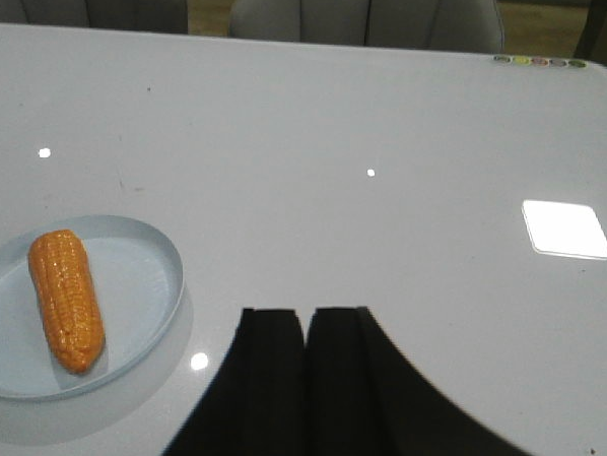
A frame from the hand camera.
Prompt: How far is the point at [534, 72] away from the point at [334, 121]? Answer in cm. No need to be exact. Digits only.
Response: 34

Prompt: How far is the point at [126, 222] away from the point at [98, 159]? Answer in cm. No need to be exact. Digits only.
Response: 14

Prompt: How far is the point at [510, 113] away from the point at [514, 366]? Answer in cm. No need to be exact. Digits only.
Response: 39

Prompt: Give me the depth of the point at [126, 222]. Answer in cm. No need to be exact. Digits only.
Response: 48

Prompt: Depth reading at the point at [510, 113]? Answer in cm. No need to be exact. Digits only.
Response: 67

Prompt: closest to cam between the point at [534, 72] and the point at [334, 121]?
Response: point at [334, 121]

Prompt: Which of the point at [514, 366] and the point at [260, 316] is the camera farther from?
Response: point at [514, 366]

